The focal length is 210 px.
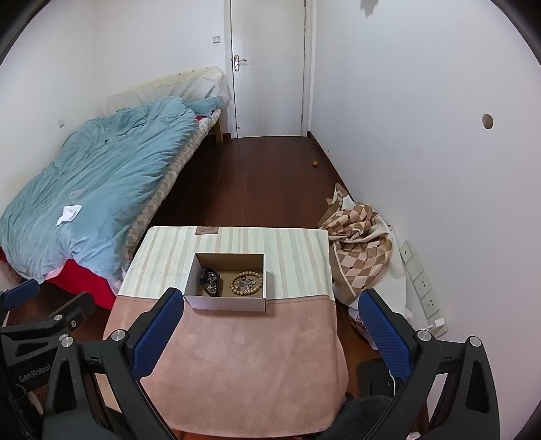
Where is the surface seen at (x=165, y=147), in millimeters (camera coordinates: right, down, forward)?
(-533, -374, 942)

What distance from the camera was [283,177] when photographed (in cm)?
177.2

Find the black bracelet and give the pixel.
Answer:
(210, 281)

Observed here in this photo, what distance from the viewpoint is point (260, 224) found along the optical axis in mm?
1350

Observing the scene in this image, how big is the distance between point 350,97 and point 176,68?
1890mm

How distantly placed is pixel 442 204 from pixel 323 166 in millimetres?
1440

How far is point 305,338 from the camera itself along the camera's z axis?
0.408m

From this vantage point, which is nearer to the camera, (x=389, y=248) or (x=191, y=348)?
(x=191, y=348)

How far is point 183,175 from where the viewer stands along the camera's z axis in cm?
183.2

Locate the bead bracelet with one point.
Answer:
(246,282)

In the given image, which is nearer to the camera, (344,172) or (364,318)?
(364,318)

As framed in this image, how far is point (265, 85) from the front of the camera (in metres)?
2.062

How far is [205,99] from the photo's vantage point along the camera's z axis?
1799 mm

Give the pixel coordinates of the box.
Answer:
(225,303)

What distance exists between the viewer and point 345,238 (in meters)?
0.938

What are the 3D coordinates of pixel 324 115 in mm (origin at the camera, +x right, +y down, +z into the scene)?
(523, -1026, 1845)

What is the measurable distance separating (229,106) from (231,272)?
2.249 meters

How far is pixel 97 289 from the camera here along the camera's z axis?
584 millimetres

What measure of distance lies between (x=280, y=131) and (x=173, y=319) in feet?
8.710

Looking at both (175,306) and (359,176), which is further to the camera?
(359,176)
